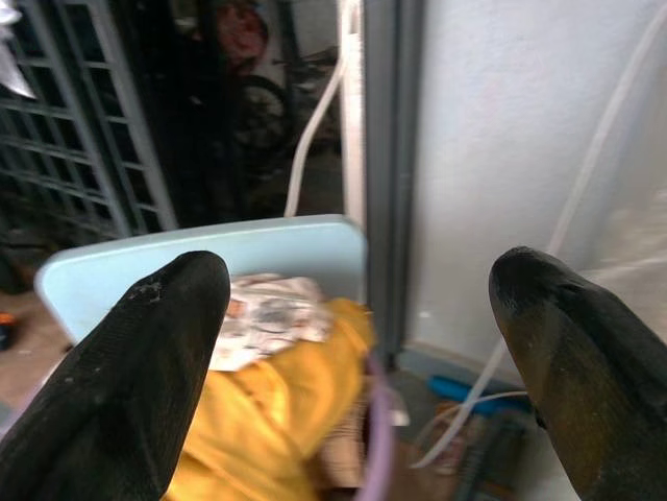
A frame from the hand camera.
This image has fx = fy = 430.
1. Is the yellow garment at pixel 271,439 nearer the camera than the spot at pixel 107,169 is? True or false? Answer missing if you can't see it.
true
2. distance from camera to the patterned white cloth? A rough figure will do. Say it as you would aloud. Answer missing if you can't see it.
three hundred eight millimetres
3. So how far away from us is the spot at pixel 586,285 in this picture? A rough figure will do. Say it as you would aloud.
seventy-six millimetres
